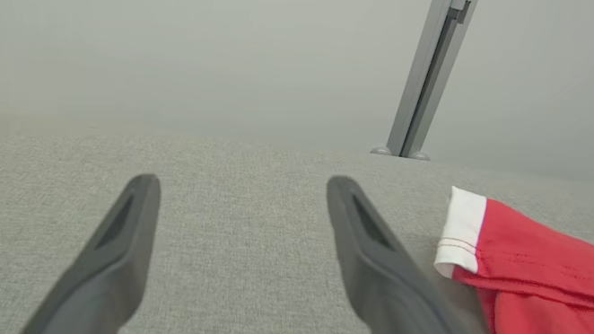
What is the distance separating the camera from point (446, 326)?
68 millimetres

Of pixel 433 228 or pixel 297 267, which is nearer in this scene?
pixel 297 267

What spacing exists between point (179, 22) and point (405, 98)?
392 millimetres

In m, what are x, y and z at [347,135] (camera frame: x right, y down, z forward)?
(0.088, -0.056, 0.787)

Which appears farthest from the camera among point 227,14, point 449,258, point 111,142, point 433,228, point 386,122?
point 386,122

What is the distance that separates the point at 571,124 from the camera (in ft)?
2.62

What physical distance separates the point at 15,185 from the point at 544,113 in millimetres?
797

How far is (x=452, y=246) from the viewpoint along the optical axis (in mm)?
273

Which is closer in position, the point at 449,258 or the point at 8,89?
the point at 449,258

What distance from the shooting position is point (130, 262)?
0.259 feet

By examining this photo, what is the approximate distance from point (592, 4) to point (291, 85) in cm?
47.6

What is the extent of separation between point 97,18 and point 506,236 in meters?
0.65

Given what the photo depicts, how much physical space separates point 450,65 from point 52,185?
2.065ft

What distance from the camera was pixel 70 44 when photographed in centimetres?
68.5

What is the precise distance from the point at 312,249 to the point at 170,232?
0.10 metres

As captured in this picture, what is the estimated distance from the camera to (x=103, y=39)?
2.244ft

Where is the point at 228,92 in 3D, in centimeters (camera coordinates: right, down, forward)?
(-11.7, -12.7, 73.8)

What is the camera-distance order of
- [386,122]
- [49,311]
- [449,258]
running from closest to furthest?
[49,311] → [449,258] → [386,122]

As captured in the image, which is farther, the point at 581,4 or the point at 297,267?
the point at 581,4

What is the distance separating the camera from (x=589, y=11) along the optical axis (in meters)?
0.70

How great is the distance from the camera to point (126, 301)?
0.08 meters

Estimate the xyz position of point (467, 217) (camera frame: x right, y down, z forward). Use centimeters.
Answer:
(10.8, 3.2, 29.1)

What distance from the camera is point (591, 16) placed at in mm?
706
